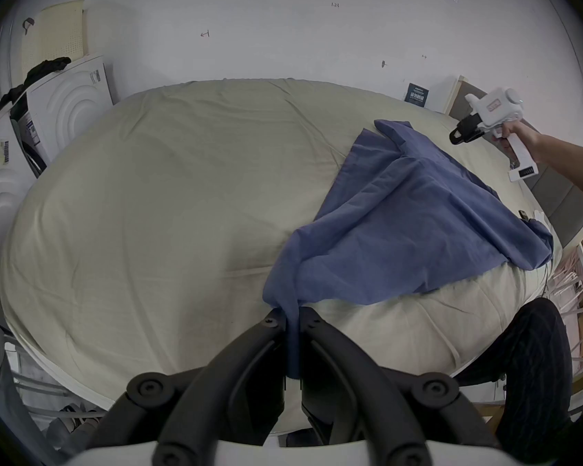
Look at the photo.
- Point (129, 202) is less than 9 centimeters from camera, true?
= no
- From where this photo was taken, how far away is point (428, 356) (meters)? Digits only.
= 0.143
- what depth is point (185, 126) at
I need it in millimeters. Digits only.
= 358
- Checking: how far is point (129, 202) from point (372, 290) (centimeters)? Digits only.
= 33.3
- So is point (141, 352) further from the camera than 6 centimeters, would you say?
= yes
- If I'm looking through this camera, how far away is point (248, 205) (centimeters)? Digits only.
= 23.8
